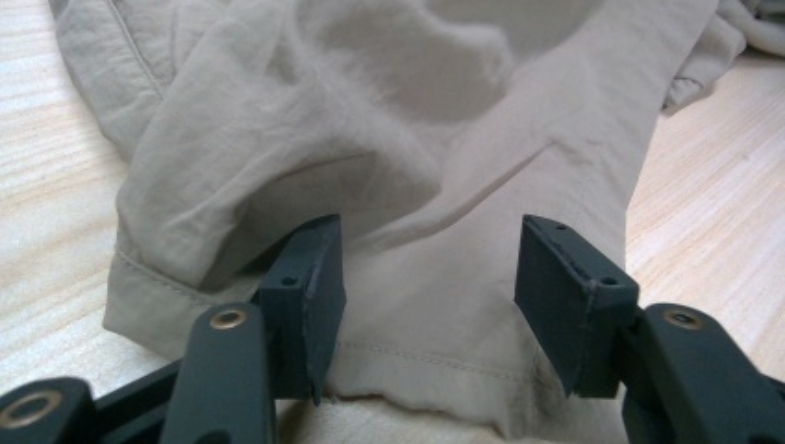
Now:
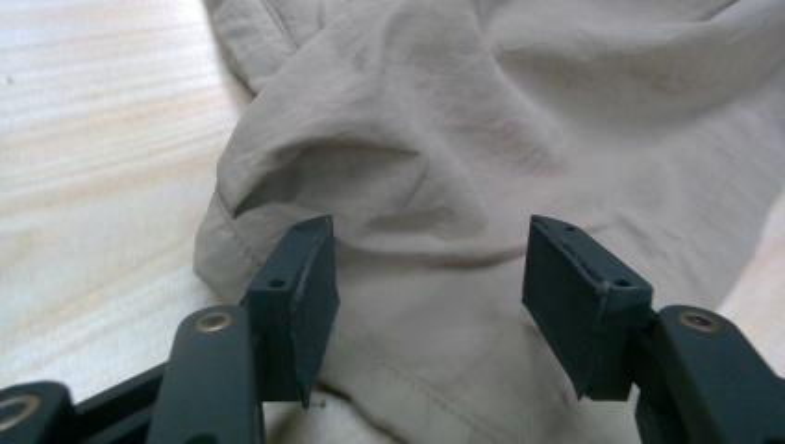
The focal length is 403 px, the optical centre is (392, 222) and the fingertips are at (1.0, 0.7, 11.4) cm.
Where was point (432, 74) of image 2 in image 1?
[277, 86]
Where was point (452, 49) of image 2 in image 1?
[315, 75]
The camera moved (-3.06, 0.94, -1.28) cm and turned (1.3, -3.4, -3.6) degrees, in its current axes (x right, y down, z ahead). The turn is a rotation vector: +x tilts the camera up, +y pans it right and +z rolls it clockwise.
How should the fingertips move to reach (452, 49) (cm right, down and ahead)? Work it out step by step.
In image 1: (315, 75)
Lens distortion: small
Corrected for the turn = (315, 75) rotated by (-1.3, 3.4, 3.6) degrees = (349, 83)
Disparity in x = 349 - 452 = -103 px
Pixels from centre = 349 - 392 = -43 px
Depth = (focal length * move right - pixels from centre * move ahead) / disparity = (403 * (-3.06) - (-43) * (-1.28)) / (-103) = (-1233.18 - 55.04) / (-103) = -1288.22 / (-103) = 12.5 cm
Right of the camera = (x - centre x) * depth / focal length = (452 - 392) * 12.5 / 403 = 1.9 cm
Down from the camera = (y - centre y) * depth / focal length = (49 - 222) * 12.5 / 403 = -5.4 cm
From the fingertips = (right, down, depth) - fingertips = (1.9, -5.4, 12.5) - (1.0, 0.7, 11.4) = (0.9, -6.1, 1.1) cm
Would the fingertips close on that exact spot? no
